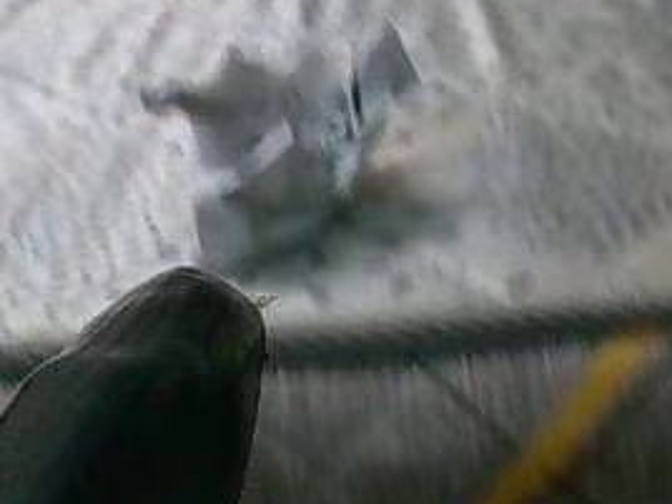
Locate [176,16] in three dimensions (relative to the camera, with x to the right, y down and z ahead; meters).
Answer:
(-0.073, -0.111, 0.507)

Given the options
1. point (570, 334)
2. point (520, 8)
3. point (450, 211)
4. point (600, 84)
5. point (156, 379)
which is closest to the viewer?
point (156, 379)

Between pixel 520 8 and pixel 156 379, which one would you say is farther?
pixel 520 8

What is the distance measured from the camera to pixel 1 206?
0.355 m

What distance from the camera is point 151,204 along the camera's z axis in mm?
344

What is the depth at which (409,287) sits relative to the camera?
286mm

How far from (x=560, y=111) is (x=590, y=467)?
155 millimetres

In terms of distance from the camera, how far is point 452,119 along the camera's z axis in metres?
0.374

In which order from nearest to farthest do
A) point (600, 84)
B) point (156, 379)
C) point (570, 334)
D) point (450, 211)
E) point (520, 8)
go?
point (156, 379) → point (570, 334) → point (450, 211) → point (600, 84) → point (520, 8)

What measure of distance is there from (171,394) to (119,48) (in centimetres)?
41.7

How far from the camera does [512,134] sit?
35.9 cm

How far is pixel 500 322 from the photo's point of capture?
10.55 inches

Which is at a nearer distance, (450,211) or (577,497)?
(577,497)

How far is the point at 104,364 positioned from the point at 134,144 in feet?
1.034

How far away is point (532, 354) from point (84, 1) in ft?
1.172

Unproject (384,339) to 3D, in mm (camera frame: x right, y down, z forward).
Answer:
(13, 23, 271)

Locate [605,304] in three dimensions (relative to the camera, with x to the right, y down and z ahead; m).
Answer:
(0.072, 0.014, 0.267)

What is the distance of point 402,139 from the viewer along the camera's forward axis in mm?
364

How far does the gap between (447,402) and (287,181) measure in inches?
2.98

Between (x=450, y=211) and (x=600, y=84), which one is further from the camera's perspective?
(x=600, y=84)

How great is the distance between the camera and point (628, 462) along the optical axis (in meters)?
0.262

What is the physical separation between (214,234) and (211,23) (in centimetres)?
22.4

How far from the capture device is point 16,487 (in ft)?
0.220
